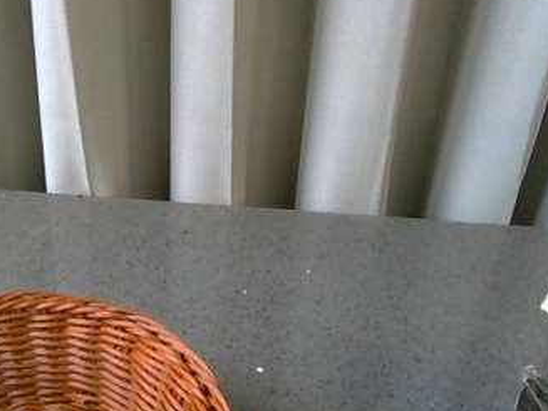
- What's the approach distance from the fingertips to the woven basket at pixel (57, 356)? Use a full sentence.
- For the fingertips to be even with the woven basket at pixel (57, 356), the arm must advance 24.9 centimeters.
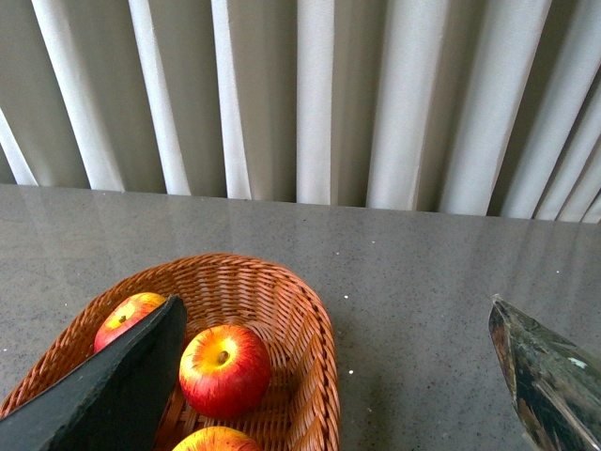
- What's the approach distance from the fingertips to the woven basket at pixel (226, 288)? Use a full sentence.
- For the fingertips to be even with the woven basket at pixel (226, 288), the arm must advance 25.0 centimeters.
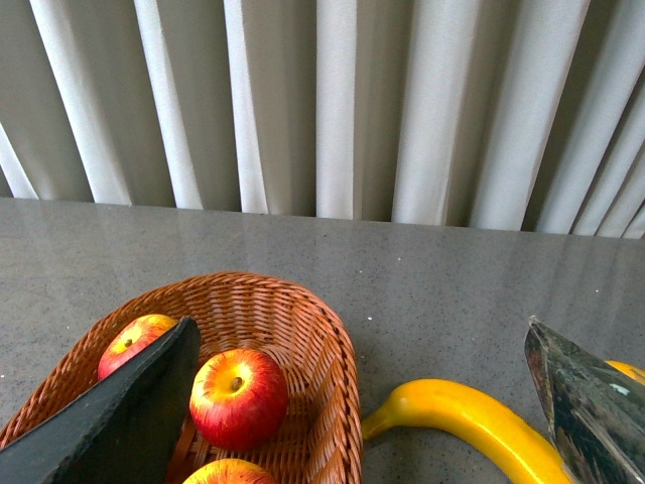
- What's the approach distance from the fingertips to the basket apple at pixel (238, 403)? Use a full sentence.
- For the fingertips to be even with the basket apple at pixel (238, 403), the arm must advance 10.6 centimeters.
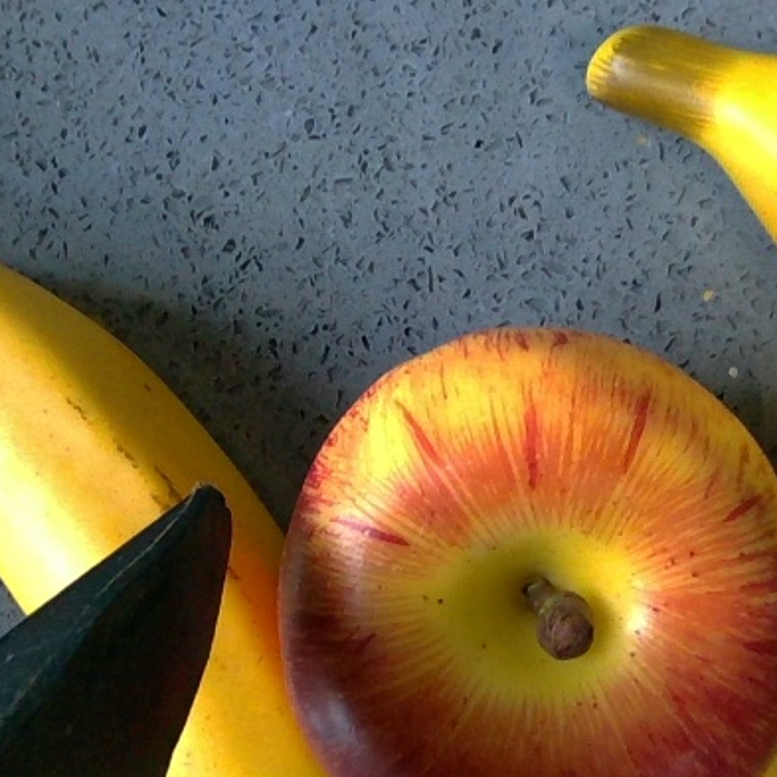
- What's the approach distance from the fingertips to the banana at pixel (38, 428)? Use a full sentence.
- For the fingertips to be even with the banana at pixel (38, 428), the arm must advance 2.2 centimeters.
